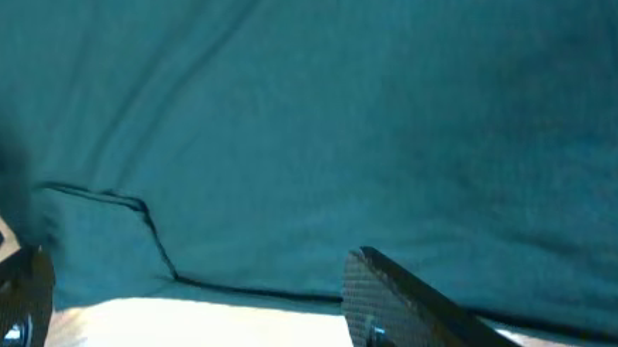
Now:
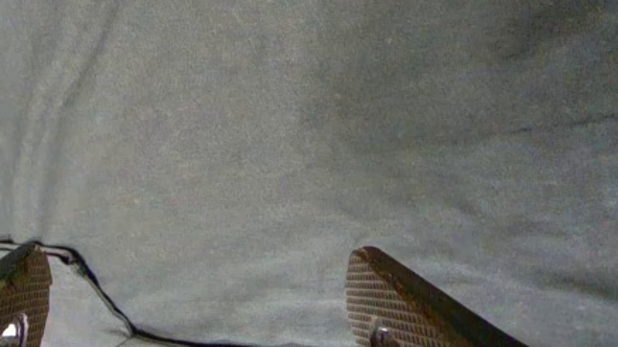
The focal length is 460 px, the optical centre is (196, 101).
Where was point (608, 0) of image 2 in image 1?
[563, 55]
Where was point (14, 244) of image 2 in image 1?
[88, 193]
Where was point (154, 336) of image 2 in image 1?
[194, 281]
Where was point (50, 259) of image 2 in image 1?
[117, 211]
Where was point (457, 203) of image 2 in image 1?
[458, 179]
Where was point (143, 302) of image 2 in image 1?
[191, 251]
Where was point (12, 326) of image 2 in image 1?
on the gripper
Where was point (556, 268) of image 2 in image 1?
[518, 231]
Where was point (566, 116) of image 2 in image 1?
[534, 124]
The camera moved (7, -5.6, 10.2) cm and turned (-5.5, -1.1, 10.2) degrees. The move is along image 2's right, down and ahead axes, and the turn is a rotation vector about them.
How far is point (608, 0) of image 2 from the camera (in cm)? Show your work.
Match in image 1: (563, 55)
Lens distortion: small
Corrected for the turn = (563, 55) rotated by (5.5, 1.1, -10.2) degrees = (567, -59)
Shift in y = -59 - 0 = -59 px
Pixels from centre = -59 - 101 = -160 px
Depth = (focal length * move down - pixels from centre * move ahead) / shift = (460 * (-5.6) - (-160) * 10.2) / (-59) = (-2576 - (-1632)) / (-59) = -944 / (-59) = 16.0 cm
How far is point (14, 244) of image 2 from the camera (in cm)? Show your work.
Match in image 1: (88, 193)
Lens distortion: small
Corrected for the turn = (88, 193) rotated by (5.5, 1.1, -10.2) degrees = (113, 164)
Shift in x = 113 - 14 = 99 px
Pixels from centre = 113 - 196 = -83 px
Depth = (focal length * move right - pixels from centre * move ahead) / shift = (460 * 7 - (-83) * 10.2) / 99 = (3220 - (-846.6)) / 99 = 4066.6 / 99 = 41.1 cm
